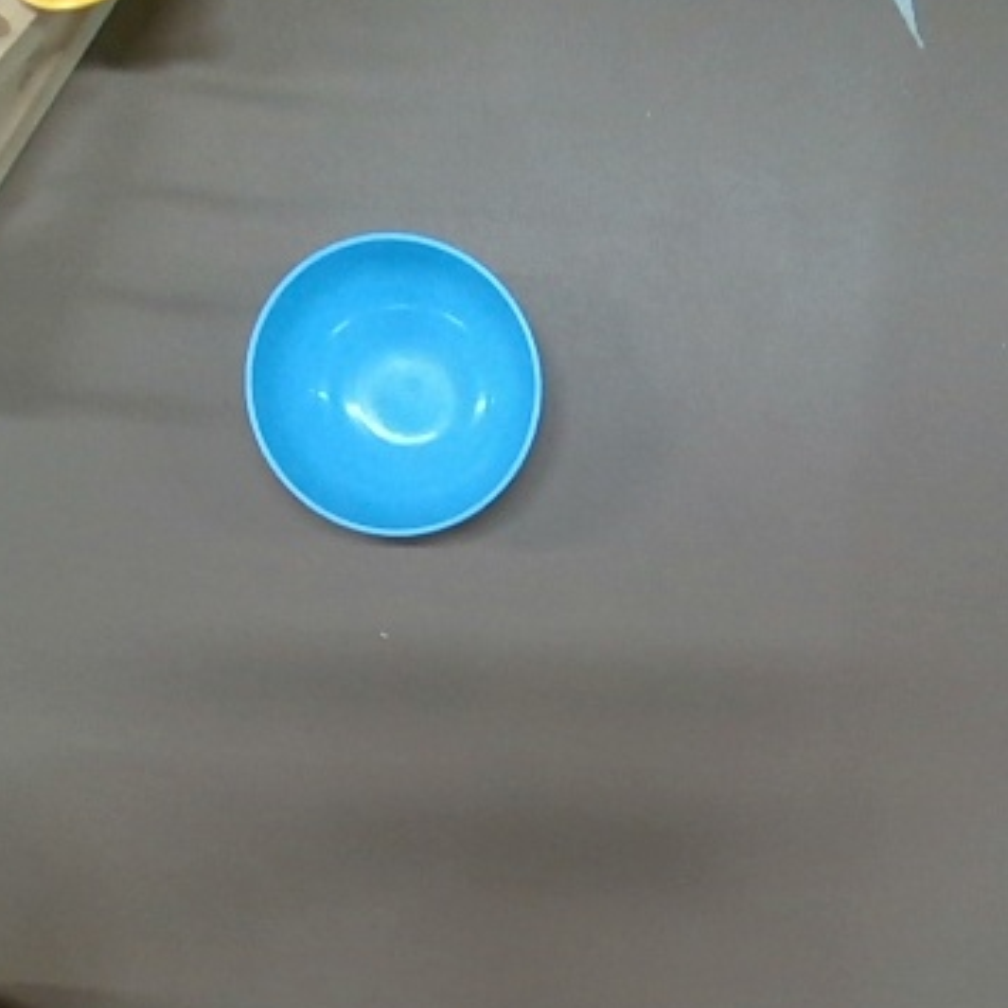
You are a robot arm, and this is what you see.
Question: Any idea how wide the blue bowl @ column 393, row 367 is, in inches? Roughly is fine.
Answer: I'd put it at 5 in.

